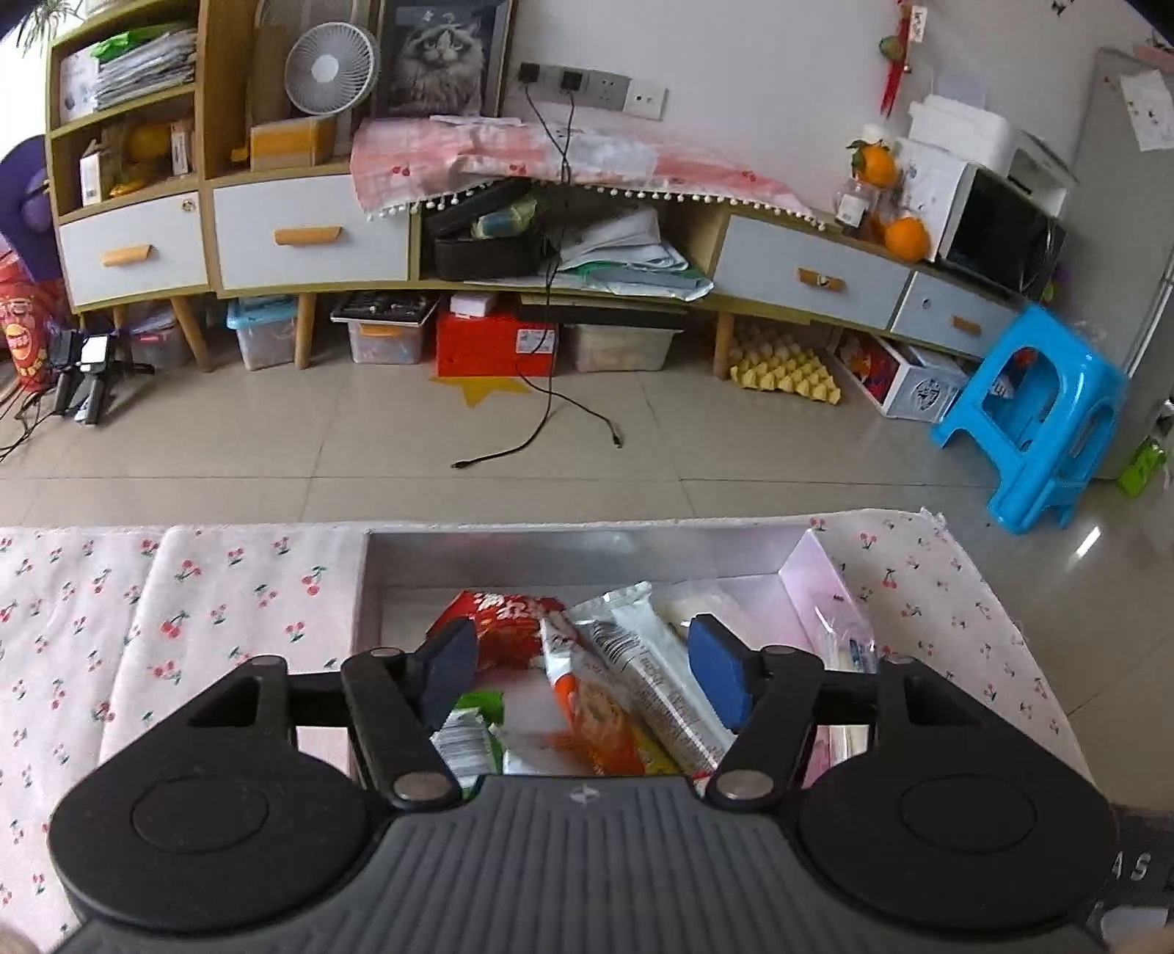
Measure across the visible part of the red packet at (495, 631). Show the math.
True size ≈ 3.5 cm
Opposite edges: (492, 670), (498, 594)
Size in the image = √((498 - 492)² + (670 - 594)²) = 76 px
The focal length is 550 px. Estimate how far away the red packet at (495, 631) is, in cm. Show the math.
Depth = focal length · true size / size in the image = 550 · 3.5 / 76 = 25.3 cm
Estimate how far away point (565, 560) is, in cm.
28.1
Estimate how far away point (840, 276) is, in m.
0.948
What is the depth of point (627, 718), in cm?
21.2
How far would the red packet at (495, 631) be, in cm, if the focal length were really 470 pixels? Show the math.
Depth = focal length · true size / size in the image = 470 · 3.5 / 76 = 21.6 cm
